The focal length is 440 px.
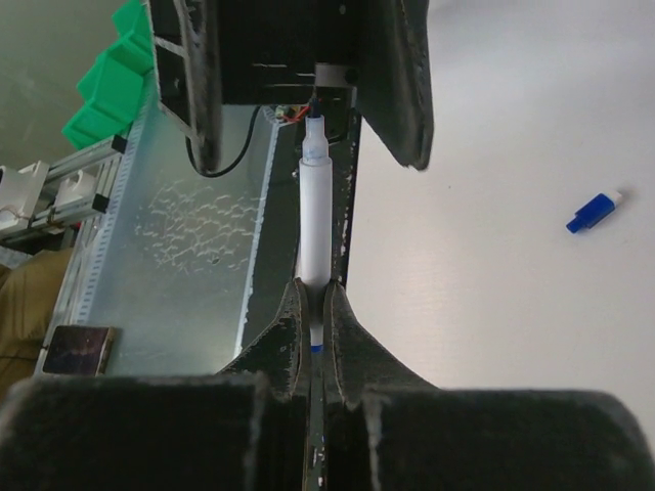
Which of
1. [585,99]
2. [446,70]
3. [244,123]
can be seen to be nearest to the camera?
[585,99]

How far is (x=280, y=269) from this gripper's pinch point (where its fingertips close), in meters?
0.334

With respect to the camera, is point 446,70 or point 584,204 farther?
point 446,70

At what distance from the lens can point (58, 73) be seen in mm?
1585

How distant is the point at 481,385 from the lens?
1.082 ft

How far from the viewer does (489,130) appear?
402mm

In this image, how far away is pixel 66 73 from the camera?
1588 mm

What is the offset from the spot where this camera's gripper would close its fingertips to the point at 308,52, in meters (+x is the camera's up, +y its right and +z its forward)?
(0.092, -0.004, 0.022)

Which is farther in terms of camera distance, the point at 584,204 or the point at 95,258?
the point at 95,258

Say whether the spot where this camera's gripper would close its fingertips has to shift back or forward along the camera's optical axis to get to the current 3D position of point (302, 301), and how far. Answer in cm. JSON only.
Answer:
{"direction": "back", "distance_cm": 2.6}

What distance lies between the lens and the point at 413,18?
0.411ft

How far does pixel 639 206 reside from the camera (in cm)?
31.4

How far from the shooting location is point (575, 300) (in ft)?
1.035

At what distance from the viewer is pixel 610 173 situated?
0.332 meters

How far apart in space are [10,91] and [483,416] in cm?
209.5

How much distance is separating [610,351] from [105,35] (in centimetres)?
170.2

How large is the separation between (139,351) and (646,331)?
1.771 ft

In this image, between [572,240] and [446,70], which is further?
[446,70]

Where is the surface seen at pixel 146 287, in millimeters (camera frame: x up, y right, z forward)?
(-59, -253, 613)

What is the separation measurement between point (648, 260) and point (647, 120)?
11.1 cm

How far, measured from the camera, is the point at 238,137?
614 mm

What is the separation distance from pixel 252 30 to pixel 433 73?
0.346 metres

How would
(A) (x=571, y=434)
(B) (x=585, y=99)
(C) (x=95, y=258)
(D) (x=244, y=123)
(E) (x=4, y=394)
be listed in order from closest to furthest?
(A) (x=571, y=434) < (B) (x=585, y=99) < (D) (x=244, y=123) < (C) (x=95, y=258) < (E) (x=4, y=394)

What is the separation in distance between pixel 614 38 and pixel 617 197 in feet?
0.485

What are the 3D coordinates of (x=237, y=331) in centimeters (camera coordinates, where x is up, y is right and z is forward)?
(-9.5, -9.8, 48.3)

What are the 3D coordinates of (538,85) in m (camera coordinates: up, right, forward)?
(0.142, 0.188, 0.391)

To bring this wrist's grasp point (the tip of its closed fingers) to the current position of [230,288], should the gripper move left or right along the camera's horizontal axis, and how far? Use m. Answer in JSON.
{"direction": "left", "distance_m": 0.110}
